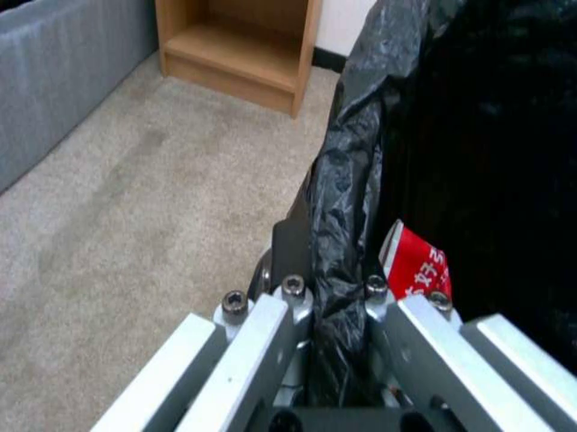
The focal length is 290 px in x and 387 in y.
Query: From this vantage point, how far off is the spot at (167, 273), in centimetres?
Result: around 47.5 centimetres
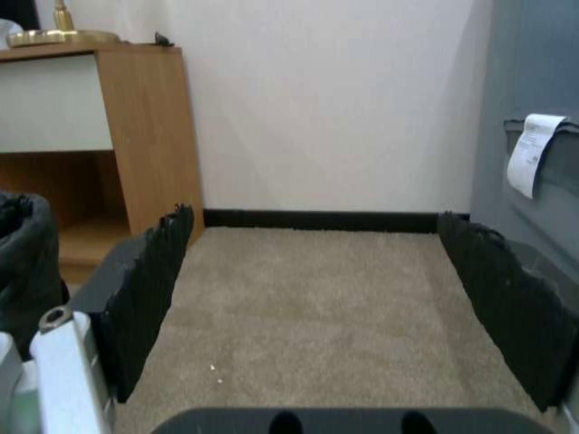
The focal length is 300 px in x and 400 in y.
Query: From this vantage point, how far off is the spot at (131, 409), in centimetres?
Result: around 48.3 centimetres
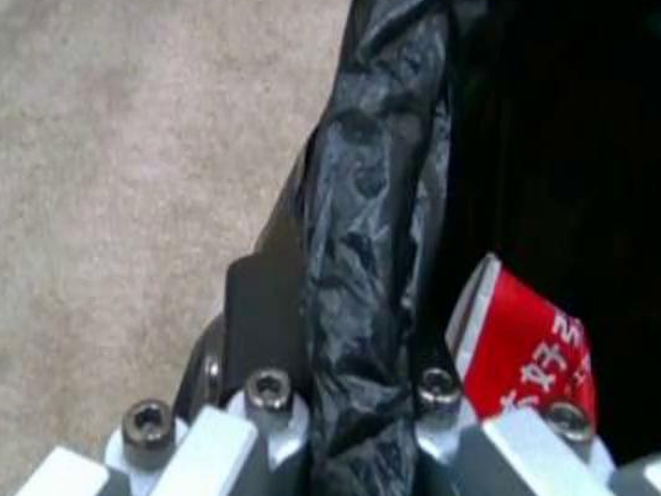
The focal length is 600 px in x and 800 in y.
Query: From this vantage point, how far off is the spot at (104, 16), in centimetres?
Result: around 67.9 centimetres
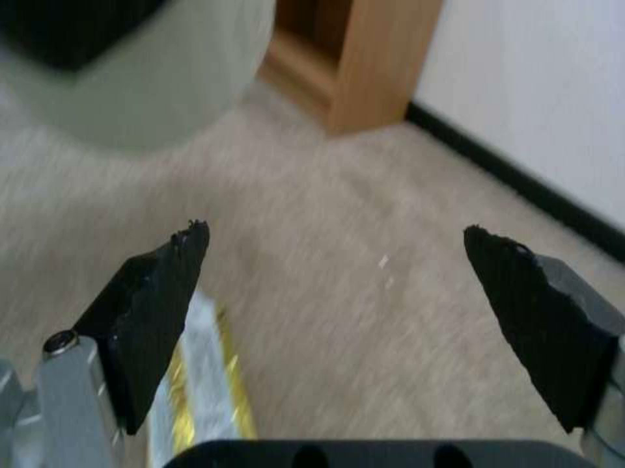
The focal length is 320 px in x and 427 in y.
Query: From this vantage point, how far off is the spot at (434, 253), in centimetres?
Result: around 48.0 centimetres
